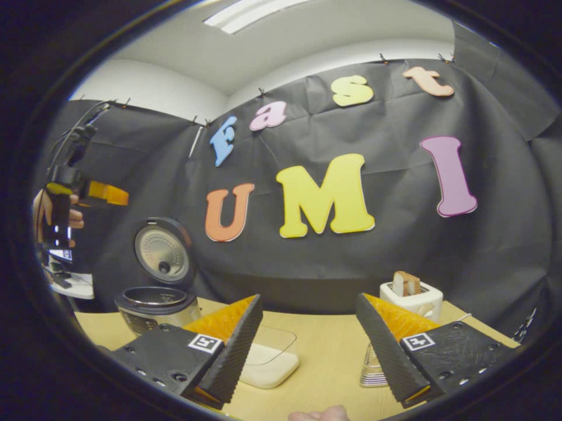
<question>Of the two, the white toaster at (412, 300) and the wooden table at (326, 351), which is closest to the camera?</question>
<answer>the white toaster</answer>
<question>What's the z-distance of point (445, 166) from the camera?</question>
<answer>about 17.1 inches</answer>
<question>please estimate depth for point (306, 225)</question>
<answer>about 26.9 inches</answer>
<question>What's the camera depth reading for point (281, 190)?</question>
<answer>about 30.7 inches</answer>
<question>Which one is deeper in the image, point (182, 305) or point (189, 131)?</question>
<answer>point (189, 131)</answer>
<question>Point (445, 166) is how far from the white toaster at (412, 300)?</question>
<answer>about 18.9 inches</answer>
